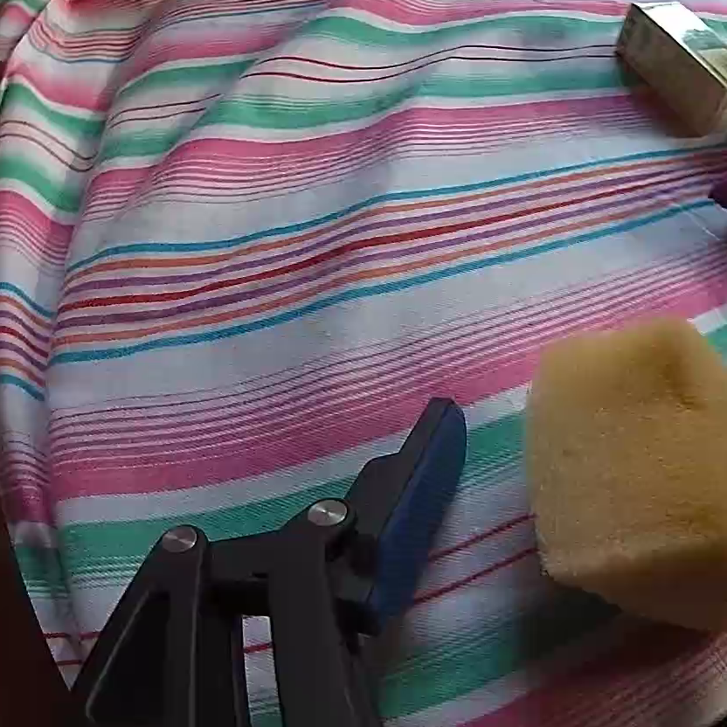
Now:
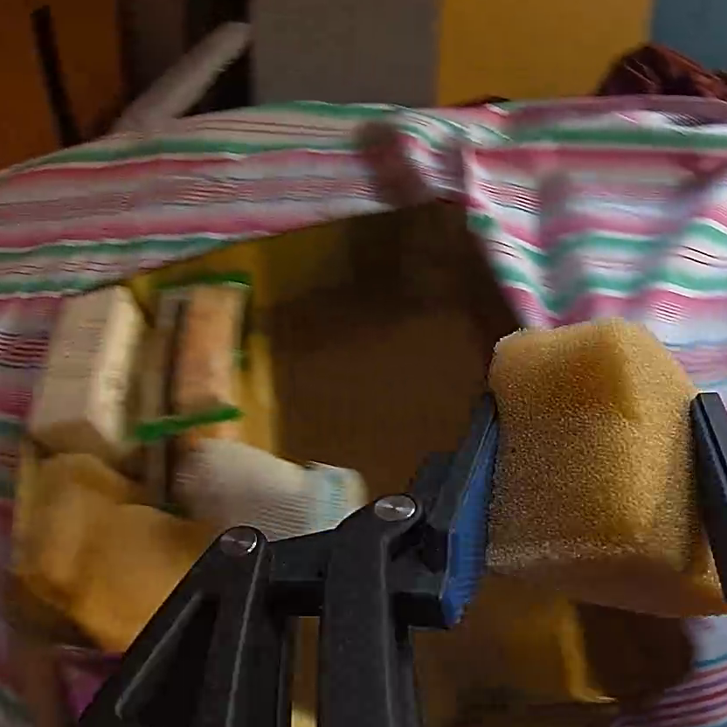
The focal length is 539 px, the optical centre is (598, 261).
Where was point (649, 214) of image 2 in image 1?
[267, 22]
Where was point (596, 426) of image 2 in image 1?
moved
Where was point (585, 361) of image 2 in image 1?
moved
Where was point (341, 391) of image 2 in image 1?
out of view
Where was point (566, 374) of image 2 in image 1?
moved
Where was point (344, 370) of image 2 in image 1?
out of view
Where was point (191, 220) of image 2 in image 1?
out of view
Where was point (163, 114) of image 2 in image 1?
out of view
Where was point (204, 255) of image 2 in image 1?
out of view
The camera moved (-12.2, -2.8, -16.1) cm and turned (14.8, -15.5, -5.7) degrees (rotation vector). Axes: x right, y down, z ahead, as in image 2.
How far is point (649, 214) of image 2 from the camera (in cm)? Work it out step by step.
Match in image 1: (267, 22)
Lens distortion: too large to triangulate
Depth: about 41.5 cm
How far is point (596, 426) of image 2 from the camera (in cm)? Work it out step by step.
Match in image 1: it moved, so can't triangulate
Depth: about 10.5 cm
